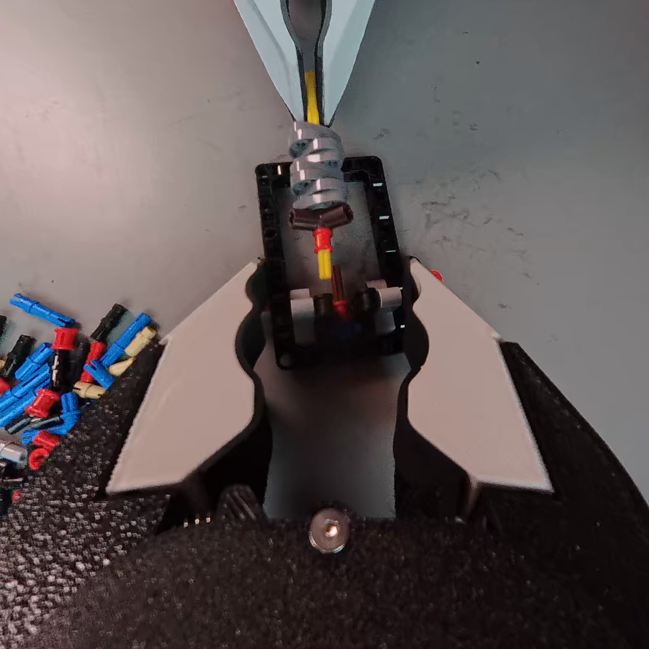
Camera distance of point 535,434? No need to be exact.
Answer: 3 inches.
What's the as-the-crow-flies distance from point 573,106 to point 421,195? No need to be exact.
Answer: 4 inches.
Next, the distance between point 494,283 and point 142,473. No need to be exact.
Answer: 6 inches.
